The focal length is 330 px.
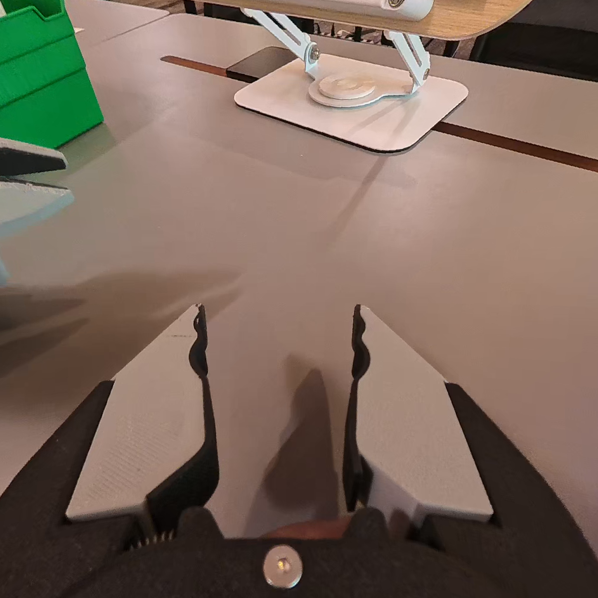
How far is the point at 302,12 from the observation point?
28.1cm

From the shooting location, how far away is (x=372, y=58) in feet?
1.584

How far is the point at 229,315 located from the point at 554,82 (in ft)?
1.474

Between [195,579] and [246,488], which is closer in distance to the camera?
[195,579]

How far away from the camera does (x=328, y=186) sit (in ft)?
0.996

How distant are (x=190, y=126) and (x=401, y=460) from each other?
412 mm

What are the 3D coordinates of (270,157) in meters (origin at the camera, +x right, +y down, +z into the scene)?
(-0.030, -0.133, 0.338)

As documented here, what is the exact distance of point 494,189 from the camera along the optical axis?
0.960ft

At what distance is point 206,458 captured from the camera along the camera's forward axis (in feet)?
0.218

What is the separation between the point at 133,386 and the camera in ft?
0.275

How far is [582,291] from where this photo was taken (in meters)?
0.222

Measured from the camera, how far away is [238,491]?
0.147 meters

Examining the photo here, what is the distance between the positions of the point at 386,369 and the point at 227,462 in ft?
0.346

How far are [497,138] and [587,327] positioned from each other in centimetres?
21.7

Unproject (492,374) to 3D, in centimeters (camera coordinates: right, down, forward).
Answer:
(10.5, 4.3, 18.5)

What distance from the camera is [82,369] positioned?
0.191m

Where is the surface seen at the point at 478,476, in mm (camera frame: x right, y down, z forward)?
(36, 36, 65)

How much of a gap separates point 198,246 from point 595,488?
26.9 cm

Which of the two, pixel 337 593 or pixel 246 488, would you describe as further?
pixel 246 488

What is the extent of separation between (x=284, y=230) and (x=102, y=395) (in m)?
0.206
